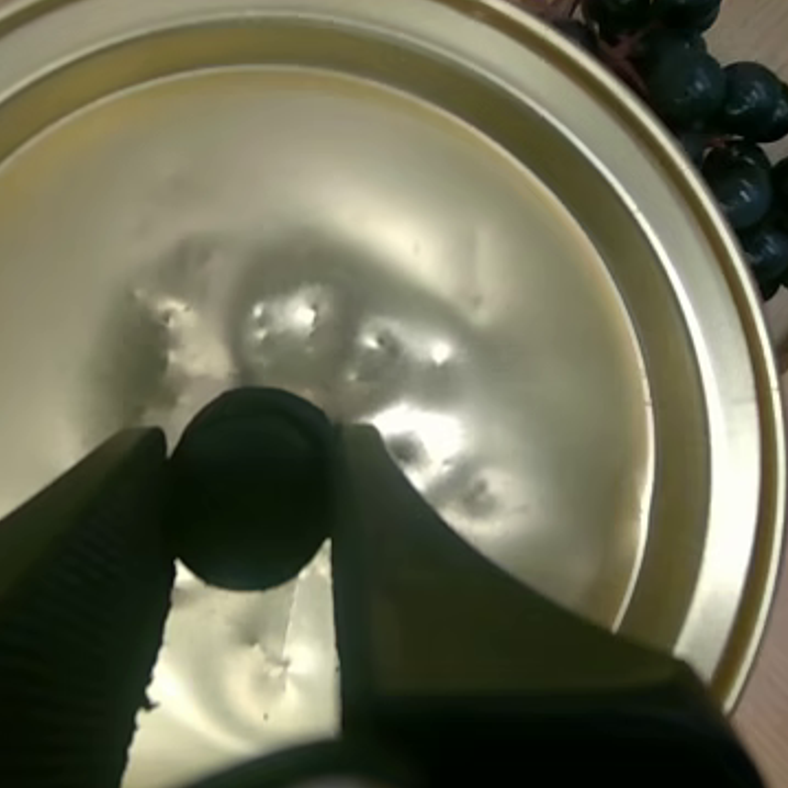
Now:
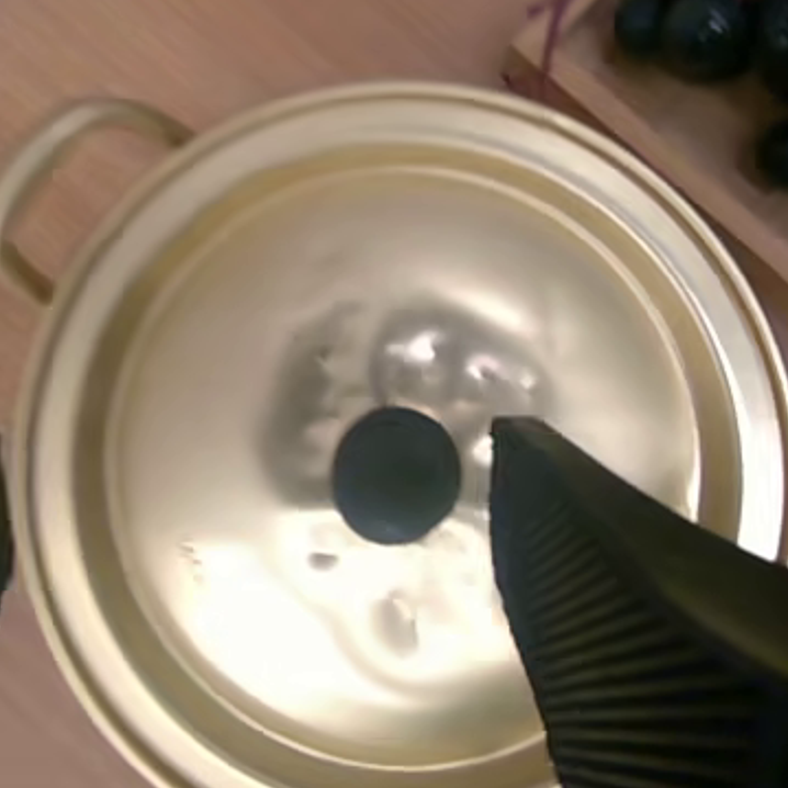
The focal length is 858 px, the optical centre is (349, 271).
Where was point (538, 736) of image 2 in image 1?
hidden
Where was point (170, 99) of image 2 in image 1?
hidden
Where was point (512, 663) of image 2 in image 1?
hidden
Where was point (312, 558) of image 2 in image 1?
hidden
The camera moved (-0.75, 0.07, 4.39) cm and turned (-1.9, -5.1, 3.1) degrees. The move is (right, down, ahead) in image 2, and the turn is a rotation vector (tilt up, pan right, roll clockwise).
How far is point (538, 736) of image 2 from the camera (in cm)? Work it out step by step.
Same point in image 1: hidden, so can't triangulate
Depth ≈ 18.0 cm
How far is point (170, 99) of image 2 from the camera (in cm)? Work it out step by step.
Same point in image 1: hidden, so can't triangulate
Depth ≈ 27.8 cm
